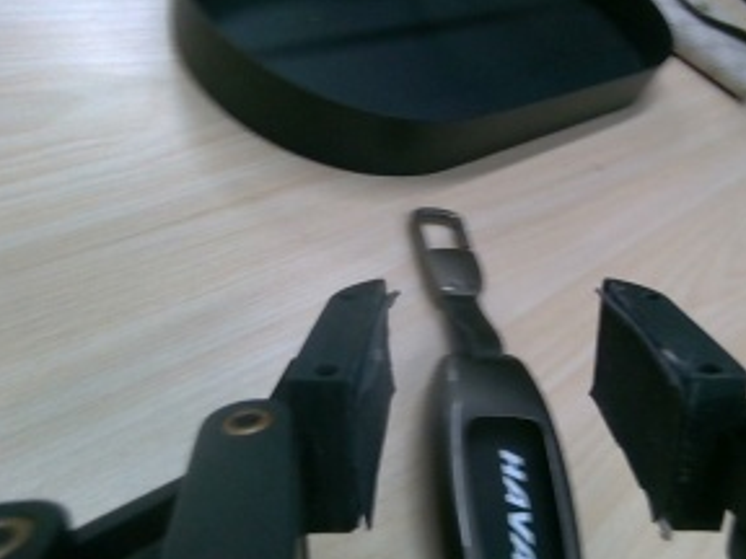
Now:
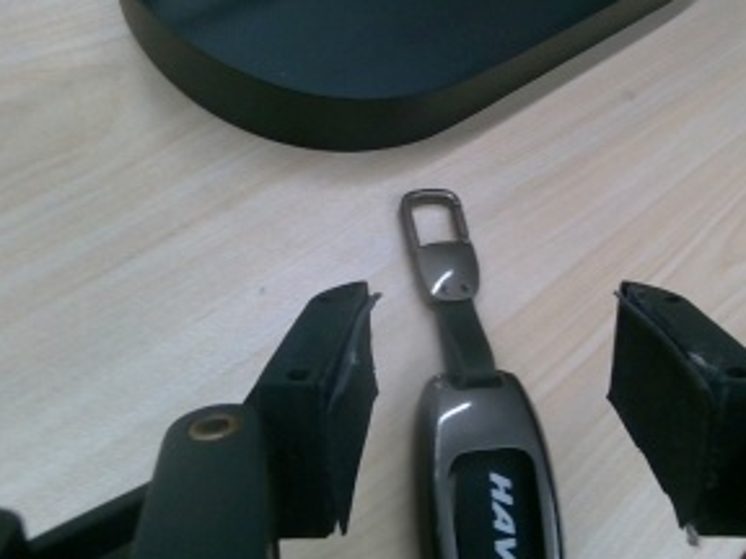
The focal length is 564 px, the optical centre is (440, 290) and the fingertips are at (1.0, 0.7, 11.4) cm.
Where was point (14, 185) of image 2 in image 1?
[51, 155]
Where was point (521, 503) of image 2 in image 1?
[534, 477]
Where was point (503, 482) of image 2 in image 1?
[514, 459]
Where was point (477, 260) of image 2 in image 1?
[480, 266]
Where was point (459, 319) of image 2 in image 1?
[468, 310]
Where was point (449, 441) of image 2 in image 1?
[464, 405]
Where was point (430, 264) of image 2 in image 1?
[439, 265]
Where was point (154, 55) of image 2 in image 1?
[201, 73]
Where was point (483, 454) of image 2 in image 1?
[495, 421]
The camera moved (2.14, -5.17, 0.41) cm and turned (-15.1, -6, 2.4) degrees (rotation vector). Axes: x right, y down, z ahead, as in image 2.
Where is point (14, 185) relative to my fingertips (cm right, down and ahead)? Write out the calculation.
Same point in image 1: (51, 155)
Lens distortion: small
With the camera's turn undone = (51, 155) rotated by (15.1, 6, -2.4) degrees = (92, 15)
Parallax in y = 15 − 185 = -170 px
Pixels from centre = 15 − 290 = -275 px
Depth = (focal length × move down − pixels from centre × move ahead) / parallax = (564 × (-5.17) − (-275) × 0.41) / (-170) = (-2915.88 − (-112.75)) / (-170) = -2803.13 / (-170) = 16.5 cm
Right of the camera = (x − centre x) × depth / focal length = (14 − 440) × 16.5 / 564 = -12.5 cm
Down from the camera = (y − centre y) × depth / focal length = (185 − 290) × 16.5 / 564 = -3.1 cm
From the fingertips = (right, down, depth) − fingertips = (-12.5, -3.1, 16.5) − (1.0, 0.7, 11.4) = (-13.5, -3.8, 5.1) cm
Between the fingers? no
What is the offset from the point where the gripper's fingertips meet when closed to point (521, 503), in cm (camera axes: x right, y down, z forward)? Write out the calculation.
Same point in image 1: (534, 477)
Lens distortion: small
With the camera's turn undone = (534, 477) rotated by (15.1, 6, -2.4) degrees = (595, 319)
Parallax in y = 319 − 503 = -184 px
Pixels from centre = 319 − 290 = 29 px
Depth = (focal length × move down − pixels from centre × move ahead) / parallax = (564 × (-5.17) − 29 × 0.41) / (-184) = (-2915.88 − 11.89) / (-184) = -2927.77 / (-184) = 15.9 cm
Right of the camera = (x − centre x) × depth / focal length = (521 − 440) × 15.9 / 564 = 2.3 cm
Down from the camera = (y − centre y) × depth / focal length = (503 − 290) × 15.9 / 564 = 6.0 cm
From the fingertips = (right, down, depth) − fingertips = (2.3, 6.0, 15.9) − (1.0, 0.7, 11.4) = (1.3, 5.3, 4.5) cm
Between the fingers? no
